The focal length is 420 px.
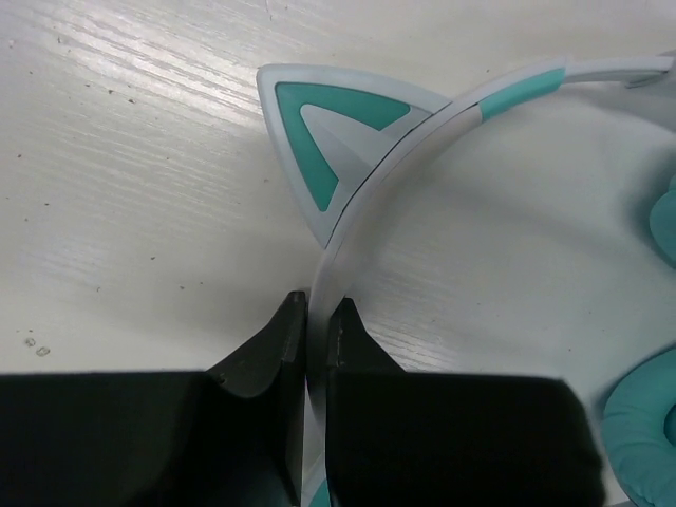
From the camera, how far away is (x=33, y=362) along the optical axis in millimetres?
147

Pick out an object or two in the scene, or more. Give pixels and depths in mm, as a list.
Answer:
- cat ear (322,132): 118 mm

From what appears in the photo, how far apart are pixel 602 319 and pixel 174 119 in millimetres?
177

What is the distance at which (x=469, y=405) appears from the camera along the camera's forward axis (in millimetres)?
32

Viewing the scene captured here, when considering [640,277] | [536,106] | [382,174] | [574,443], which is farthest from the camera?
[640,277]

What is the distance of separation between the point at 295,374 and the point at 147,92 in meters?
0.10

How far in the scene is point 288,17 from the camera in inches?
4.97

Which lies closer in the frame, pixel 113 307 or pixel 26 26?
pixel 26 26

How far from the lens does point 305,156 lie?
120 millimetres

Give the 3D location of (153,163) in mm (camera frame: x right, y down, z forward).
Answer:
(-59, -30, 133)

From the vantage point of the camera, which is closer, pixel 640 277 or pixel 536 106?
pixel 536 106

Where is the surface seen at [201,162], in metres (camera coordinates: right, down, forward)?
(-0.045, -0.031, 0.135)

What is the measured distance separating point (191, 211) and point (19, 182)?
0.05 metres

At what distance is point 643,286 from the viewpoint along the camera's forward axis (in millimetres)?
165

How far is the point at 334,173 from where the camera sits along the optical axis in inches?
4.76

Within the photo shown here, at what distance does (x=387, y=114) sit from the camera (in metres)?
0.12

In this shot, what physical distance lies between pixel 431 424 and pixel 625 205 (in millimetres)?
163

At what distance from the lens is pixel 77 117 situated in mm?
127
